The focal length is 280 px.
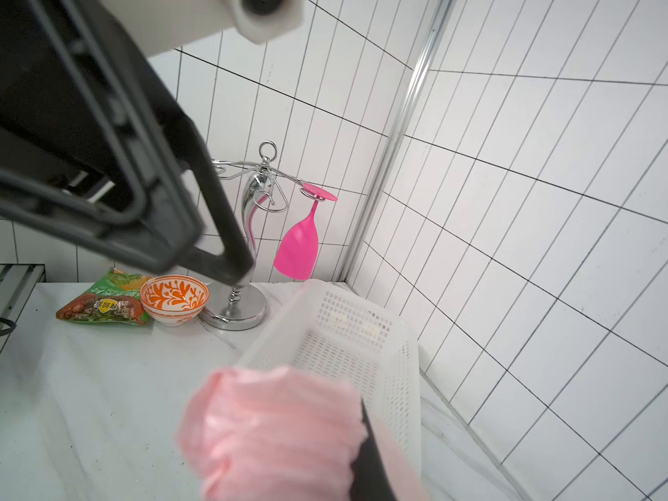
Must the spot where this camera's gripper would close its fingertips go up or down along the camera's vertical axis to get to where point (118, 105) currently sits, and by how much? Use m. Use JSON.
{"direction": "up", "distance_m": 0.087}

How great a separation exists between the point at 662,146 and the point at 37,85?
24.84 inches

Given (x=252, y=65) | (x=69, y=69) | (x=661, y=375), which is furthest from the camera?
(x=252, y=65)

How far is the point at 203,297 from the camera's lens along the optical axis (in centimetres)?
55.9

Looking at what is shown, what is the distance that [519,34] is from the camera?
55.5 cm

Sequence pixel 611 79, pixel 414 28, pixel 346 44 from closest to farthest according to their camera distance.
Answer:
pixel 611 79 < pixel 346 44 < pixel 414 28

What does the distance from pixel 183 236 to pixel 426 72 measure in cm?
86.2

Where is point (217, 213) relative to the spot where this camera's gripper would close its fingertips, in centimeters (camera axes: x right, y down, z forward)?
(-6.1, -6.8, 4.6)

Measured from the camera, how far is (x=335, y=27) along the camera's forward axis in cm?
61.4

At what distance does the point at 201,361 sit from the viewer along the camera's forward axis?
19.50 inches

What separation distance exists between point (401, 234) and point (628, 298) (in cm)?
47.7

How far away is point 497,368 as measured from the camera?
54.8 centimetres

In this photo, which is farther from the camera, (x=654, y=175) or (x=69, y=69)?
(x=654, y=175)

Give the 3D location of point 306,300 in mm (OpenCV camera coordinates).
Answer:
(-60, 105, 629)

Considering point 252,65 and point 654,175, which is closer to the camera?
point 654,175

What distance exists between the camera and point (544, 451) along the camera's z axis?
0.47m

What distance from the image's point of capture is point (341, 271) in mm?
981

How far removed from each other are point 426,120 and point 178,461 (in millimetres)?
825

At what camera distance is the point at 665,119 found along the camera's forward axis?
37.8 centimetres

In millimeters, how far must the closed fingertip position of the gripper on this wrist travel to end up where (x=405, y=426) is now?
384

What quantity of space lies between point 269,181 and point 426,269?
43.6cm

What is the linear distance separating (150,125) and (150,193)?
0.02m

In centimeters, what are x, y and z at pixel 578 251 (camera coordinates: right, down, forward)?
(41.0, 0.2, 45.4)

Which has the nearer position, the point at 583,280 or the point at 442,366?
the point at 583,280

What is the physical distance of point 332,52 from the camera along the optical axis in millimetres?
634

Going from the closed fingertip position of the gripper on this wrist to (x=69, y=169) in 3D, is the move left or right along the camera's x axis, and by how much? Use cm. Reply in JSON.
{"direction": "left", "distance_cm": 10.9}

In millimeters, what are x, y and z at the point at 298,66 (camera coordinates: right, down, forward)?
(-76, -373, 612)
